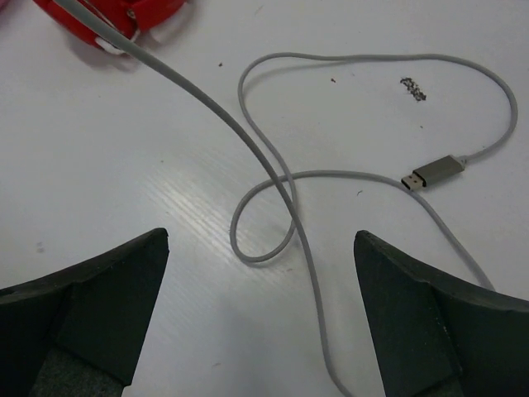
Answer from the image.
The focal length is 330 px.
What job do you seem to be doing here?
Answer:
I seem to be handling or getting ready to pick up a cable.
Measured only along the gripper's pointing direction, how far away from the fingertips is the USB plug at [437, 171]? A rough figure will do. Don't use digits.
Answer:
Ten centimetres.
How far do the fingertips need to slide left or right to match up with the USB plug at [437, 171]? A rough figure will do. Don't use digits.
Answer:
Right by fourteen centimetres.
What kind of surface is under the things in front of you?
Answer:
They are on a smooth, white, slightly shiny surface like a tabletop.
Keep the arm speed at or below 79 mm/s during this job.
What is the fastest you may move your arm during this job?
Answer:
You set the arm speed limit at 79 mm/s.
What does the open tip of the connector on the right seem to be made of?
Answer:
It seems to be made of metal.
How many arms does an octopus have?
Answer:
An octopus has eight arms.
